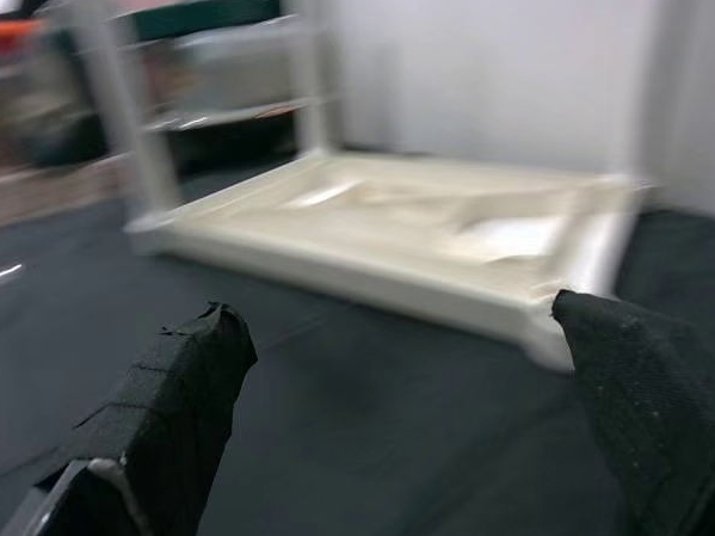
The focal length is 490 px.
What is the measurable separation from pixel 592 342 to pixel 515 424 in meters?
0.235

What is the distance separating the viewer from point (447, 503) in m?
0.255

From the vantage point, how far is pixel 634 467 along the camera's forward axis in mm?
75

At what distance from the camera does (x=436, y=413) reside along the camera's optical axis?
315mm

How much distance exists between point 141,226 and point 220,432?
1.831 ft

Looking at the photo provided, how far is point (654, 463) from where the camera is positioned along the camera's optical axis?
7.0cm

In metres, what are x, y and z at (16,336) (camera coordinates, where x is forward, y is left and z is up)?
(0.444, 0.307, -0.061)

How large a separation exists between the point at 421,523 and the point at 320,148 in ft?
2.170

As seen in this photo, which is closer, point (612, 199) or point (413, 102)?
point (612, 199)

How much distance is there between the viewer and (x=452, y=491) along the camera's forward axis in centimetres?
26.1

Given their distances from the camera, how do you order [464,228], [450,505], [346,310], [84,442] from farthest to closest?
[464,228] > [346,310] > [450,505] > [84,442]

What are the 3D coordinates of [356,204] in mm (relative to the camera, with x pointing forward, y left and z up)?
(605, 1, 78)

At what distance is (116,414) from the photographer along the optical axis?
2.57 inches

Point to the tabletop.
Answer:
[383,368]

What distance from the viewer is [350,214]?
0.578 m

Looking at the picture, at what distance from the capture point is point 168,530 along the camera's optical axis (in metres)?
0.069

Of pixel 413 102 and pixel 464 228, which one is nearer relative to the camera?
pixel 464 228

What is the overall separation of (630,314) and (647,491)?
0.027 metres
